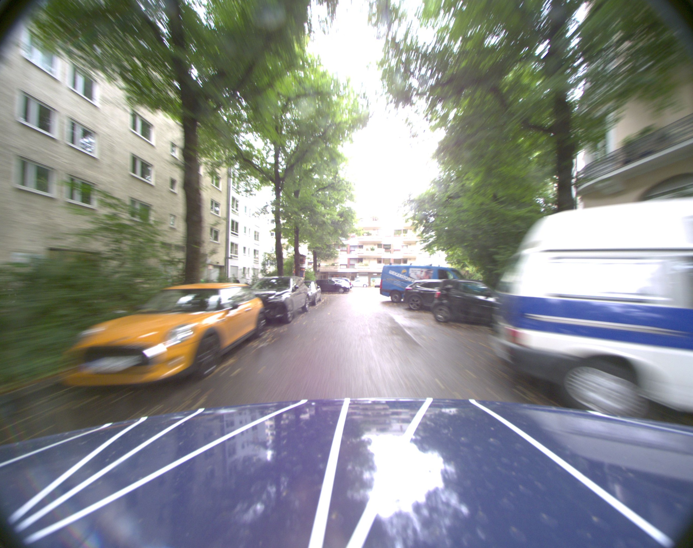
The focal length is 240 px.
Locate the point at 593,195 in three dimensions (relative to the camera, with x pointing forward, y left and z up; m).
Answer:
(13.22, -13.34, 4.42)

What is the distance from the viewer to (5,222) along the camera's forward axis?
31.9ft

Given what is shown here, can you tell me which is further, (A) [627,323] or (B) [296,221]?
(B) [296,221]

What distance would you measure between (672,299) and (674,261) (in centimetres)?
38

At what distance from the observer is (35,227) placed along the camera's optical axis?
10.7m

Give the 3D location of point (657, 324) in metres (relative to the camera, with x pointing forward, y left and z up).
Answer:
(2.33, -2.96, -0.45)

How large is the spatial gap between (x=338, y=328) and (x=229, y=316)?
406 cm

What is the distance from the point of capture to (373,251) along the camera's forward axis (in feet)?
149

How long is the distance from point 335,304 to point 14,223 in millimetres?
14357

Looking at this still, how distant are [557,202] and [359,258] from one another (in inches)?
1564

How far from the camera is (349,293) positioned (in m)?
25.2

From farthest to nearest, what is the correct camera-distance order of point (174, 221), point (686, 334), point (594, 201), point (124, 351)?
point (174, 221) → point (594, 201) → point (124, 351) → point (686, 334)

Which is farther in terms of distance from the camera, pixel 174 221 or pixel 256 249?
pixel 256 249

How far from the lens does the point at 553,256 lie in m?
2.81

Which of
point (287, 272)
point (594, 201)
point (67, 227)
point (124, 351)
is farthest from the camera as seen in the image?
point (287, 272)

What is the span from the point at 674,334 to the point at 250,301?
6.77 m

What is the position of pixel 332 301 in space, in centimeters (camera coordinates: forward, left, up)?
(1730, 108, -175)

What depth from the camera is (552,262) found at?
2.83 m

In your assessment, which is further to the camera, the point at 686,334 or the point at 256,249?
the point at 256,249

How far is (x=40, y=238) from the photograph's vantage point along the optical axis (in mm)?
10801

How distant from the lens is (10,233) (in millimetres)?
9864

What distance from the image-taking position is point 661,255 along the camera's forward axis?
8.02 feet

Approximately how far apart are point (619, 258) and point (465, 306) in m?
5.44
